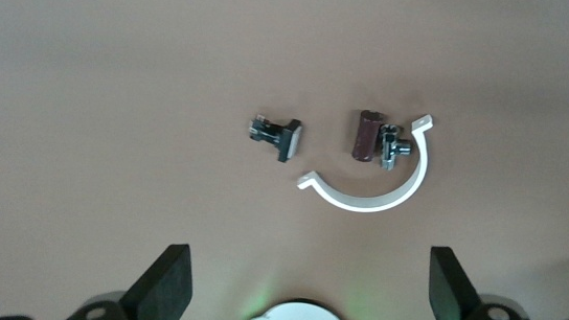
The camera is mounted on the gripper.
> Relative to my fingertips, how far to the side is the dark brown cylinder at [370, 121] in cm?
5.3 cm right
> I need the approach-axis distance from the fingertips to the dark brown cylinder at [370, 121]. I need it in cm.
approx. 34.2 cm
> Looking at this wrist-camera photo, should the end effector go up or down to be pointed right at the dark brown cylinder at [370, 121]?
up
